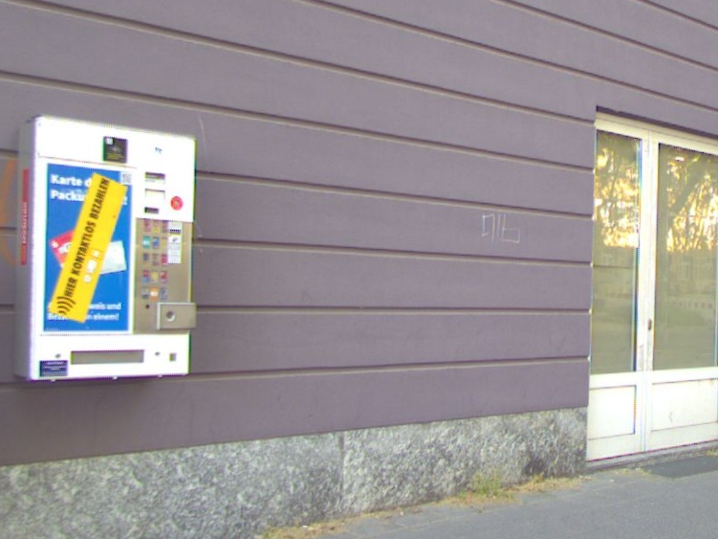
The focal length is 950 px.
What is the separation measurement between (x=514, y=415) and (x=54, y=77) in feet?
10.8

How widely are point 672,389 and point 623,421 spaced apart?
0.67 meters

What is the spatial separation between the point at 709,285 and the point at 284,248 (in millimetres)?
4110

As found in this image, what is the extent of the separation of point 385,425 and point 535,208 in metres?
1.73

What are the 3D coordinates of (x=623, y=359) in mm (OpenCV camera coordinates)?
(1971, 645, 6845)

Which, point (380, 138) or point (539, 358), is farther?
point (539, 358)

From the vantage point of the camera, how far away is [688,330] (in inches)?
288

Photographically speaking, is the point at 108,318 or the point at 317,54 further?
the point at 317,54

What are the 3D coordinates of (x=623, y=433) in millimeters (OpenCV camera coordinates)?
(1946, 1153, 6759)

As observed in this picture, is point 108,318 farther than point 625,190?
No

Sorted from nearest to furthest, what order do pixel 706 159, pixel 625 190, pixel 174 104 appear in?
pixel 174 104
pixel 625 190
pixel 706 159

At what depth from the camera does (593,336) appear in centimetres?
639

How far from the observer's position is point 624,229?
6865 mm

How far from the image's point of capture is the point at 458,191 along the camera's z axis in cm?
567

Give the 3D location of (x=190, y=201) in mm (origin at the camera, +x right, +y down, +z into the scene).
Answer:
(-733, -288, 4367)

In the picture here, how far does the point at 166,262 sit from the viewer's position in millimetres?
4291

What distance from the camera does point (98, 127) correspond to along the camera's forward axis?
414 centimetres

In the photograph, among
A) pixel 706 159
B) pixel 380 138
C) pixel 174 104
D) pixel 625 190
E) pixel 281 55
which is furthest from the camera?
pixel 706 159

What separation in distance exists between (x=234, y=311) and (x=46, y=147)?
47.2 inches

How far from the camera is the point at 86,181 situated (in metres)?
4.11

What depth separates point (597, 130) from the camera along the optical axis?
6342 mm

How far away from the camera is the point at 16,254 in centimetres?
421

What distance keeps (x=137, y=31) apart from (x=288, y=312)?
1487mm
